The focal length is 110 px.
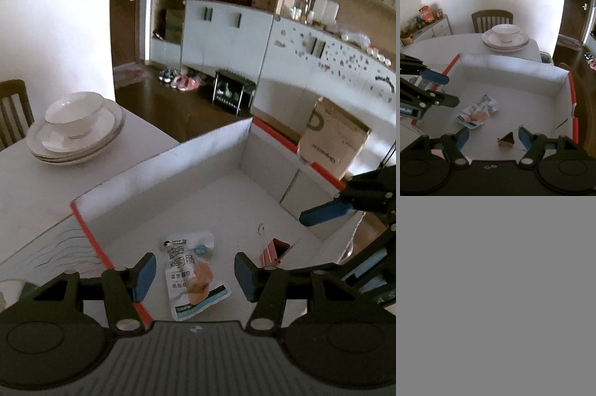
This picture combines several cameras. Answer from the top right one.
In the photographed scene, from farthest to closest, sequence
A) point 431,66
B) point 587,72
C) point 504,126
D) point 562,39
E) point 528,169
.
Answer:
point 562,39, point 587,72, point 431,66, point 504,126, point 528,169

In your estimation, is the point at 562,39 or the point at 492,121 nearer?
the point at 492,121

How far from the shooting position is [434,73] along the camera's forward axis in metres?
0.170

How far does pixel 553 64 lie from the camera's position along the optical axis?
1.129 meters

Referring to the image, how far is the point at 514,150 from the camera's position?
0.227 meters

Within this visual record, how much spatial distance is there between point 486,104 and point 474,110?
0.103 feet

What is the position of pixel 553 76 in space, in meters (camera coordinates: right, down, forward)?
(0.129, -0.051, 0.239)

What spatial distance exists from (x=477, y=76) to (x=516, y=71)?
4.58 inches

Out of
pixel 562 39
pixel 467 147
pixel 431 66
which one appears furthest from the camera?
pixel 562 39

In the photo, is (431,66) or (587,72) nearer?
(431,66)

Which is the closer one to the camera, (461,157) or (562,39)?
(461,157)

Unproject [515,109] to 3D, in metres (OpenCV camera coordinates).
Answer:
(0.043, 0.028, 0.284)

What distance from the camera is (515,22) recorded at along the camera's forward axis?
984 millimetres

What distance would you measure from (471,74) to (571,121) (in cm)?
27.9

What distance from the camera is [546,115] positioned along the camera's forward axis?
0.269 meters

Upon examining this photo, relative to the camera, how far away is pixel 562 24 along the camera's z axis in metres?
1.919

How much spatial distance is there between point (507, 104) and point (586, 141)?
0.749ft

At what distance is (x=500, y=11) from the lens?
33.63 inches

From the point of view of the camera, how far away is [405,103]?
0.079 m

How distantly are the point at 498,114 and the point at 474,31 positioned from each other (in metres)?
1.266

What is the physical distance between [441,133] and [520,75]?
24.8 cm

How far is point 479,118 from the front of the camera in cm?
26.1

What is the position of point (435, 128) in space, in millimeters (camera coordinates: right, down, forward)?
(-145, 68, 224)
